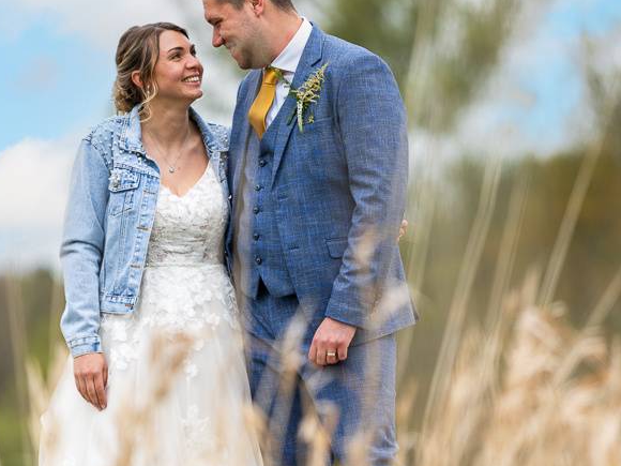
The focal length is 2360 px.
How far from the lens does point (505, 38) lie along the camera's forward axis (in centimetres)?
1517

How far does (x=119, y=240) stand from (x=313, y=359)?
59 cm

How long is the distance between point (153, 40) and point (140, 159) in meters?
0.34

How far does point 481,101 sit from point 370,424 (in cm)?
1139

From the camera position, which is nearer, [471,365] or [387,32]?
[471,365]

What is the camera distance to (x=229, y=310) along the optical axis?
5953mm

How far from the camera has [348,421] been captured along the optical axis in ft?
18.5

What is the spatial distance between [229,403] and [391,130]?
2.47 ft

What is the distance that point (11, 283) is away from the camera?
5807mm

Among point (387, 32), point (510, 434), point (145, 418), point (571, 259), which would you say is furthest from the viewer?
point (387, 32)

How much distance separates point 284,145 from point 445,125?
412 inches

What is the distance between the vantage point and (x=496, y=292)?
13033 mm

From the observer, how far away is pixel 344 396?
5.60m

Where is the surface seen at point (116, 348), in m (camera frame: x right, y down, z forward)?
(-0.47, 0.28, 5.73)

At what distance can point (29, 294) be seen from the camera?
1700cm

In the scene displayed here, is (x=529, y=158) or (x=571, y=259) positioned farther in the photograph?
(x=571, y=259)

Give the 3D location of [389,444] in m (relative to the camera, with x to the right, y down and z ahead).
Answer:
(0.19, 0.50, 5.57)

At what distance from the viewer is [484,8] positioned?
59.4 feet

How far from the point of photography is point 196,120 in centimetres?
630

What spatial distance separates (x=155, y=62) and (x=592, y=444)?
2924 mm

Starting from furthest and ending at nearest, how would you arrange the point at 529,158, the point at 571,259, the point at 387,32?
the point at 387,32 > the point at 571,259 > the point at 529,158

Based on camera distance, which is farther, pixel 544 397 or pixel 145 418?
pixel 544 397

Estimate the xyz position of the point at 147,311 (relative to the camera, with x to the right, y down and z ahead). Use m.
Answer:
(-0.40, 0.19, 5.84)
